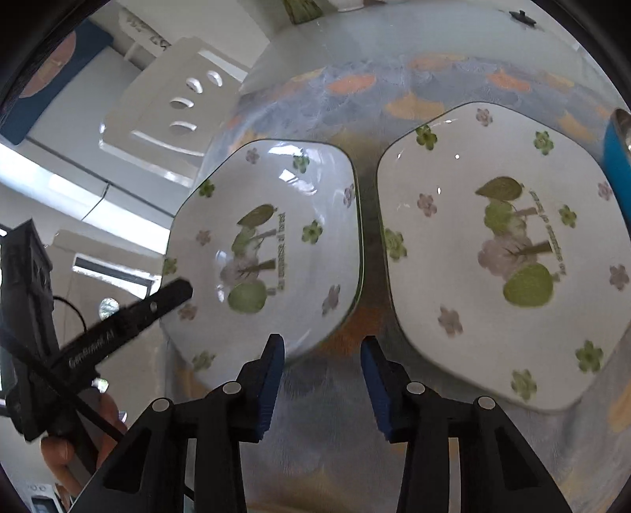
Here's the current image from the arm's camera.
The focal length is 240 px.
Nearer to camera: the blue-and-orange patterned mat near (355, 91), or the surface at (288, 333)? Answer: surface at (288, 333)
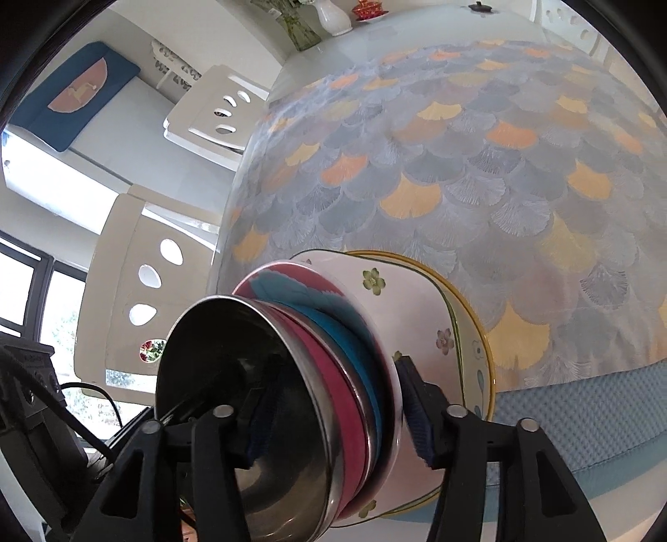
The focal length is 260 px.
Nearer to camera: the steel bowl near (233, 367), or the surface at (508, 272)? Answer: steel bowl near (233, 367)
